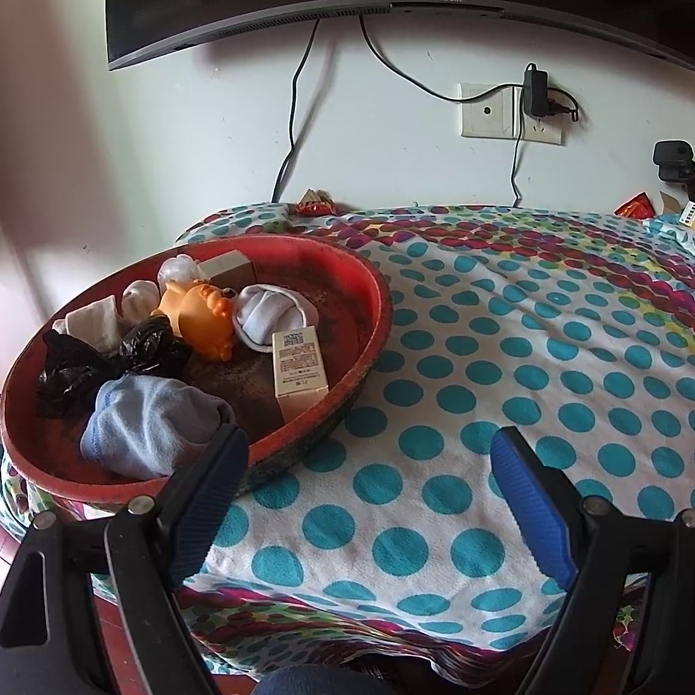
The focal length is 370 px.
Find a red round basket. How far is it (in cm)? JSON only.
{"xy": [345, 288], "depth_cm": 34.0}
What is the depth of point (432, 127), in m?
0.503
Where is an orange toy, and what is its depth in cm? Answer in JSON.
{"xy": [198, 310], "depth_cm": 24.7}
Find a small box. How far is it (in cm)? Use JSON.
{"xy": [299, 376], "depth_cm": 20.3}
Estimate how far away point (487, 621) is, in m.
0.142
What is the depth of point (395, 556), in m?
0.143
